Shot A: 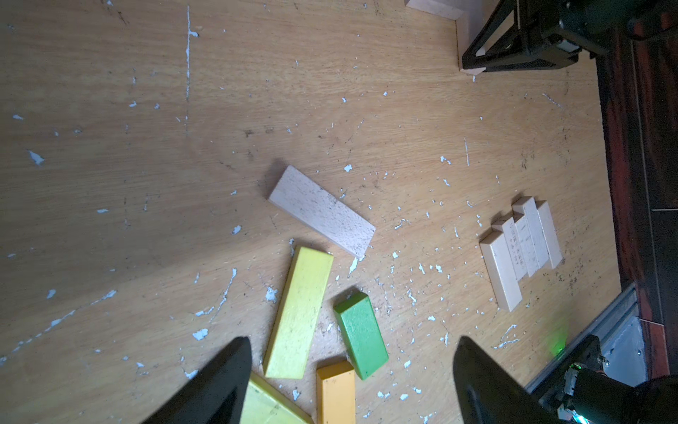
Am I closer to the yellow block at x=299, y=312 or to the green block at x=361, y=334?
the yellow block
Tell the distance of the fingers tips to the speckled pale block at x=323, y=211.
109 millimeters
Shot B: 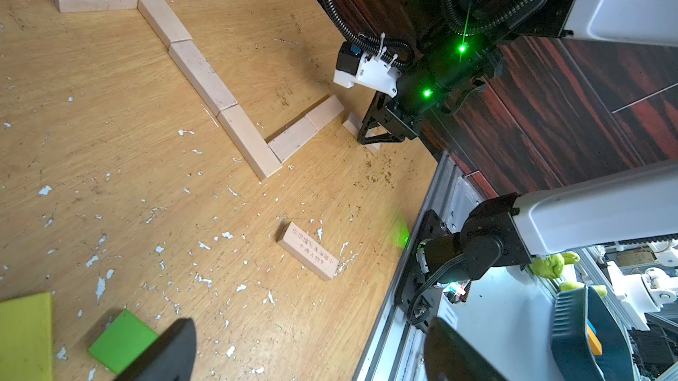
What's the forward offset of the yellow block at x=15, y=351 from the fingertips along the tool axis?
38 millimeters
